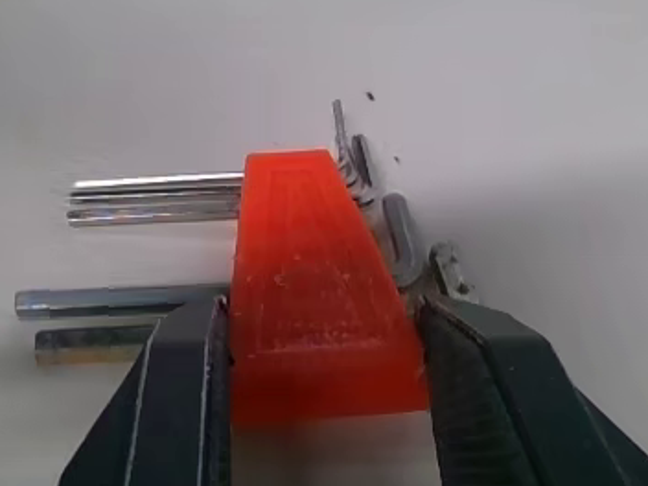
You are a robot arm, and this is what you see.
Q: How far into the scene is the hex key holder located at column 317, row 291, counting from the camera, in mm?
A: About 104 mm.
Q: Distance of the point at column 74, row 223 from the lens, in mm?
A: About 120 mm.
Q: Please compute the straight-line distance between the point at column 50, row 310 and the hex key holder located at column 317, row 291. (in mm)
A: About 42 mm.
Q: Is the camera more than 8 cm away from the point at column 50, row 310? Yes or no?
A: Yes.
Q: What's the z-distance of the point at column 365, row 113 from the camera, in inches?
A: About 5.8 in.
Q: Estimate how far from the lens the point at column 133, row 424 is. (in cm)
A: About 6.8 cm.
